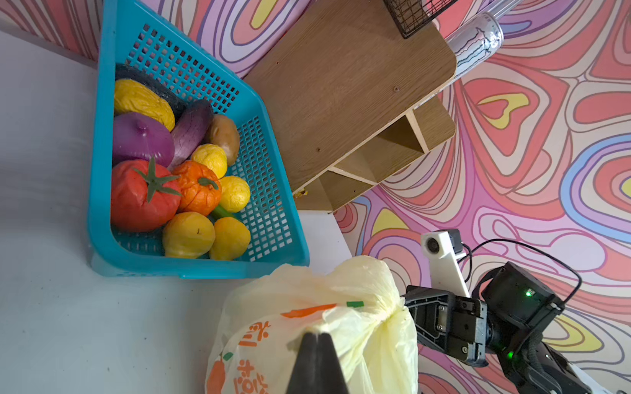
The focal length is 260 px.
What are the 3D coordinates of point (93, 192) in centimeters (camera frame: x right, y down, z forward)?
(-16.0, -0.3, 18.4)

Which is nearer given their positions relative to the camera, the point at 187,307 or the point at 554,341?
the point at 187,307

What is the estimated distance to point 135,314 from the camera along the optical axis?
26.0cm

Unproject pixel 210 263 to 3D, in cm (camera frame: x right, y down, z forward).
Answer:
(-9.7, 5.8, 23.5)

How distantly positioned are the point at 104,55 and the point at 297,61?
0.311m

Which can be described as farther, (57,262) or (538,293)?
(538,293)

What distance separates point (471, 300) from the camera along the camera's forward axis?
0.314 metres

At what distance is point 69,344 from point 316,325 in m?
0.228

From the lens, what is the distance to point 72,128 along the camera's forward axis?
0.989ft

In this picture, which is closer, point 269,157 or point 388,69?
point 388,69

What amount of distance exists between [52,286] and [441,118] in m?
0.744

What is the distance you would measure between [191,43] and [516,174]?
0.764m

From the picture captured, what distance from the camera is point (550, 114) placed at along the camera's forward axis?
0.631 m

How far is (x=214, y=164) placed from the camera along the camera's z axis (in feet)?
1.300

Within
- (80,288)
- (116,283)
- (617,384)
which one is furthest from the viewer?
(617,384)

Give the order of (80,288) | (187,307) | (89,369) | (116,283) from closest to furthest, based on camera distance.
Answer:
(89,369)
(80,288)
(116,283)
(187,307)

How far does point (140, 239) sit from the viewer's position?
0.978 feet

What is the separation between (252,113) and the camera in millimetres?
511

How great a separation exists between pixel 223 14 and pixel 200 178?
0.273m

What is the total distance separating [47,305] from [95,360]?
59mm

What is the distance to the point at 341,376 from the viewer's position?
0.072 metres

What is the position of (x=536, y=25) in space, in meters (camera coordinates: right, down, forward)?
(0.558, -0.404, 0.659)

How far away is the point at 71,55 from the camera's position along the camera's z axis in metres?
0.366
